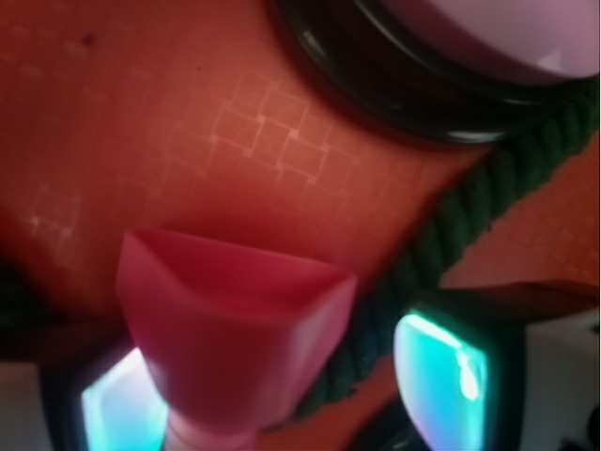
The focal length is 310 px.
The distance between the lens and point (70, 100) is 6.5 cm.
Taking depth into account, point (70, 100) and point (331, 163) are 6.1 cm apart.
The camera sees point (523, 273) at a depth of 8.3 cm.
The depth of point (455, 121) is 6.5 cm.
